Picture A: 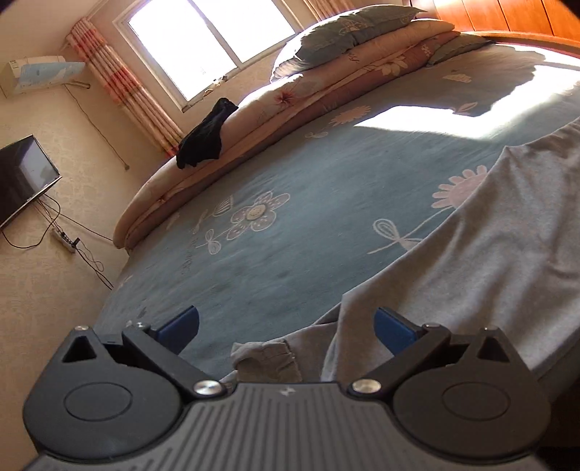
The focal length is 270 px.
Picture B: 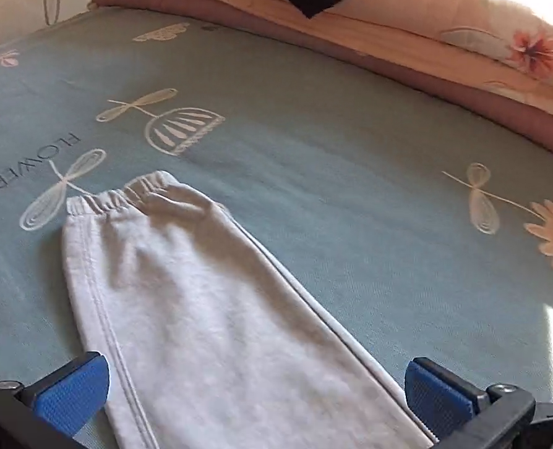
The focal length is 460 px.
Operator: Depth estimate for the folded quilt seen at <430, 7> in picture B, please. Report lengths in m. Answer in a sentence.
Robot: From the lens, the folded quilt seen at <430, 7> in picture B is about 0.619m away.
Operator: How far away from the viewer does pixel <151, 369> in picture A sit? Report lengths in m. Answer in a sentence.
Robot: The scene depth at pixel <151, 369> in picture A is 0.070m.
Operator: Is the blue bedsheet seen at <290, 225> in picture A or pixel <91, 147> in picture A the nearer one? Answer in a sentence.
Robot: Checking the blue bedsheet seen at <290, 225> in picture A against pixel <91, 147> in picture A, the one with less depth is the blue bedsheet seen at <290, 225> in picture A.
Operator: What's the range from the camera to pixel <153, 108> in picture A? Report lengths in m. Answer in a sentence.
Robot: Judging by eye, pixel <153, 108> in picture A is 2.116m from the camera.
